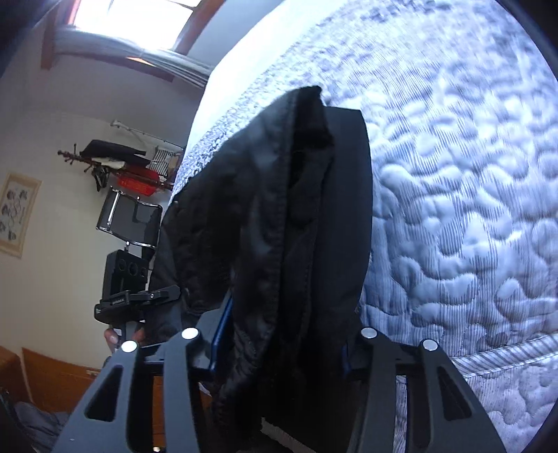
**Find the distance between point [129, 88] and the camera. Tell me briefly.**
1.44 m from the camera.

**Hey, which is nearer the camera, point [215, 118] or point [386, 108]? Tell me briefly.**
Point [386, 108], by the look of it.

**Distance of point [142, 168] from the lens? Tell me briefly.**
Roughly 1.80 m.

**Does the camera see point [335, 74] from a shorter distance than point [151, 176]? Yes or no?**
yes

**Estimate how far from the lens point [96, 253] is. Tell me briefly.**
1.58 m from the camera.

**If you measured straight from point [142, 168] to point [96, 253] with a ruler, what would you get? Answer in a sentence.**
The distance is about 1.00 m.

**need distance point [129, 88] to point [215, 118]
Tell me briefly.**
Somewhere around 1.98 m.

